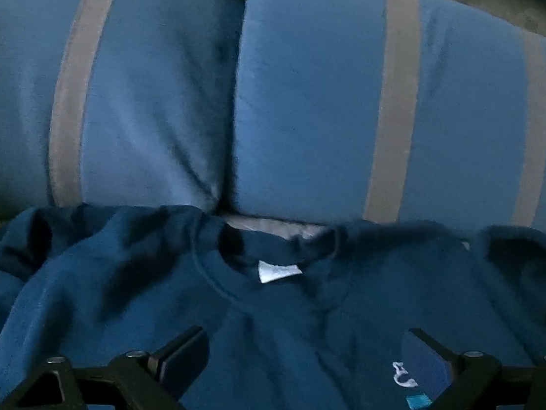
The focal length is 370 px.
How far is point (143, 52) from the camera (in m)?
0.33
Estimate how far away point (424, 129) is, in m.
0.39
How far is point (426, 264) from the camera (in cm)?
37.0
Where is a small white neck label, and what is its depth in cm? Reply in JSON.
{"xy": [267, 271], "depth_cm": 34.3}
